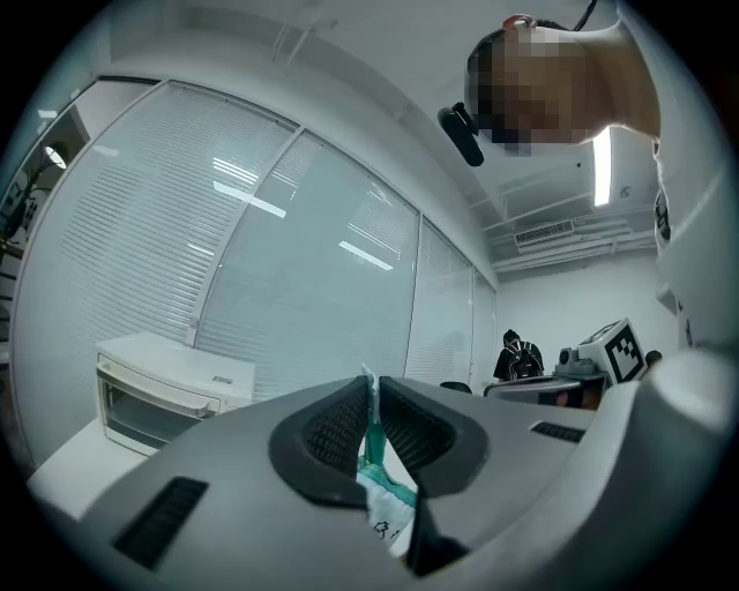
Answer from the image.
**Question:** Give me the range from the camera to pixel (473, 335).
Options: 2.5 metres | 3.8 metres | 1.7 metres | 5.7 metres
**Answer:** 1.7 metres

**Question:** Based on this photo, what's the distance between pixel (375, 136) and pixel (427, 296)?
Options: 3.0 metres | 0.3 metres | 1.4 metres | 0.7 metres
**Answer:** 1.4 metres

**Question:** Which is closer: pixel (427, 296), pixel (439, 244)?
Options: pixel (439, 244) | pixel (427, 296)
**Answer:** pixel (427, 296)

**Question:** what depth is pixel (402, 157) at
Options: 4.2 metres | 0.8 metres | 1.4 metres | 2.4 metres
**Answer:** 1.4 metres

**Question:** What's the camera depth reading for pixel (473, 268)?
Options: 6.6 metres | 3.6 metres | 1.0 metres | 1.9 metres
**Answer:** 1.9 metres

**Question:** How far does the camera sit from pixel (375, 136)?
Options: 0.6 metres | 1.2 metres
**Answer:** 1.2 metres

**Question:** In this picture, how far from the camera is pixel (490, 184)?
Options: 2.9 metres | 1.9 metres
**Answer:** 1.9 metres

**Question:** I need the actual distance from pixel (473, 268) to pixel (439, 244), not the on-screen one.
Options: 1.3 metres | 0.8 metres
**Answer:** 0.8 metres

